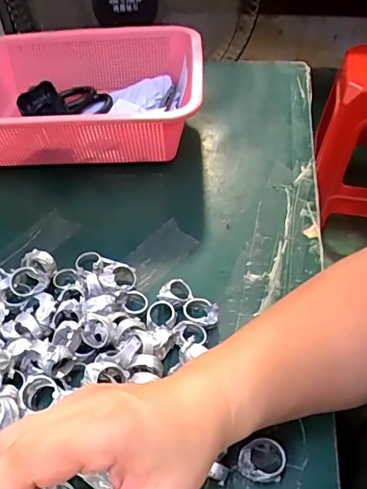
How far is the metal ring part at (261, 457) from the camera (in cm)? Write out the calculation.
Edges: (237, 461), (286, 461)
True size: about 3.2 cm
Apparent size = 286 - 237 = 49 px
Focal length: about 440 px
Distance = focal length * true size / apparent size = 440 * 3.2 / 49 = 28.7 cm
